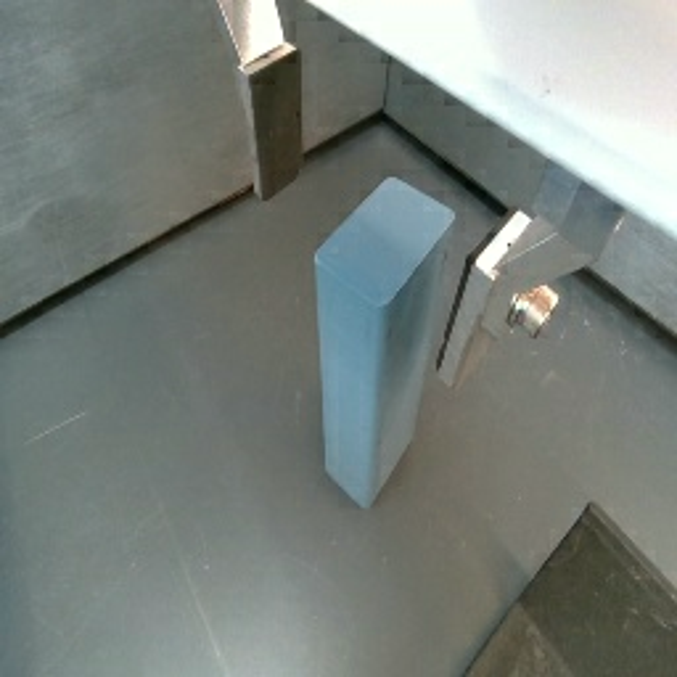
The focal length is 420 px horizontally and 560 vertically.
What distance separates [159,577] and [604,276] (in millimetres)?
266

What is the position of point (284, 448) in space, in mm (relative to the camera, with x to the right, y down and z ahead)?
(-23, 40, 204)

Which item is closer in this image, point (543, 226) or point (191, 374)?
point (543, 226)

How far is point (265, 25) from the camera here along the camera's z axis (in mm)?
116

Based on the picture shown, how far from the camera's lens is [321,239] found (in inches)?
11.02

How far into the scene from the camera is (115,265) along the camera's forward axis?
0.887 feet

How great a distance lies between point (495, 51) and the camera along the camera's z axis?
70mm

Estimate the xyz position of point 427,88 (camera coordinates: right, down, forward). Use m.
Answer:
(0.074, -0.145, 0.315)

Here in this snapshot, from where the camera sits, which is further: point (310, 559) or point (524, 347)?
point (524, 347)

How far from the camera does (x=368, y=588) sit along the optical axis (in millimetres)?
172

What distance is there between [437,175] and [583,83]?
26.2 centimetres

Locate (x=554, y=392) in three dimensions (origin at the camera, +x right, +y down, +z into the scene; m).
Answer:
(0.117, 0.020, 0.216)

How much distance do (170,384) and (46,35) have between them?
17.4 centimetres

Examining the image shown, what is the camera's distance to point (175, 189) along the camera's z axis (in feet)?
0.910

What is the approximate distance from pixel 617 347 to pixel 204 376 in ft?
0.753

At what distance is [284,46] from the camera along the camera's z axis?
0.118 meters

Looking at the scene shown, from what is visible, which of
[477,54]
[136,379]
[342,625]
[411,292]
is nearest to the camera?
[477,54]

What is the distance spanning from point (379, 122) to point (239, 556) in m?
0.282

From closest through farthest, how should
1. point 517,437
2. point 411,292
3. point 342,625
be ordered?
1. point 411,292
2. point 342,625
3. point 517,437

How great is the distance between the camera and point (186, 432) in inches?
8.25

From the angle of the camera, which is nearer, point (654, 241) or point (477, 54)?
point (477, 54)

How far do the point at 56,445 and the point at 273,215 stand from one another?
16.8 centimetres

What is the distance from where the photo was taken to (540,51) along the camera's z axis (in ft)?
0.214
